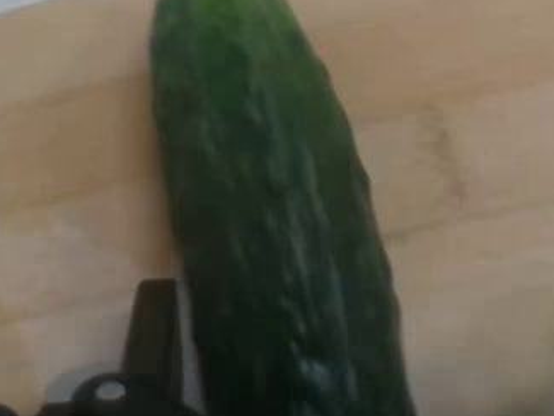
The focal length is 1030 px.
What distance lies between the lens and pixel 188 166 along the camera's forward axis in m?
0.20

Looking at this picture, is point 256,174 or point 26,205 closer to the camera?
point 256,174

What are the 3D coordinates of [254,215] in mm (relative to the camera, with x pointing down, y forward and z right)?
(1, 192, -4)

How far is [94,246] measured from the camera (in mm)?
232

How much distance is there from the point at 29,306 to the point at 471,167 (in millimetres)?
102

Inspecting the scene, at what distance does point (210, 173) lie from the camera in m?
0.20

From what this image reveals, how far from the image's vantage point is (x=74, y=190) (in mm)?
233

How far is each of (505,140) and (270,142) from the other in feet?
0.19

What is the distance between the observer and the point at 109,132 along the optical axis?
23.3cm

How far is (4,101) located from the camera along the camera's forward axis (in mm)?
237

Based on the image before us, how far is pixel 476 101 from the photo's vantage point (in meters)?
0.22

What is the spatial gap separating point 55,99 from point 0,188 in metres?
0.02

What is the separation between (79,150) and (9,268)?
3.1 cm

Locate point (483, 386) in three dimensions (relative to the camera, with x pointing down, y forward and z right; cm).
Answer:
(3.7, 22.2, 4.3)

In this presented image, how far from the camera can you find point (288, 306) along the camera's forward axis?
0.19 meters

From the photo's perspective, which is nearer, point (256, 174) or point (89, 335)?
point (256, 174)

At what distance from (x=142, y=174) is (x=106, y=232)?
0.050 ft

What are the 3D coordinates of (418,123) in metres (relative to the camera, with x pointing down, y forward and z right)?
(-0.018, 0.224, 0.031)

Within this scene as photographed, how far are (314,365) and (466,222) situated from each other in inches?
2.18

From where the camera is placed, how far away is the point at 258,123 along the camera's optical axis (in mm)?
194

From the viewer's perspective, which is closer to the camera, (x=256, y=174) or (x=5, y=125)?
(x=256, y=174)
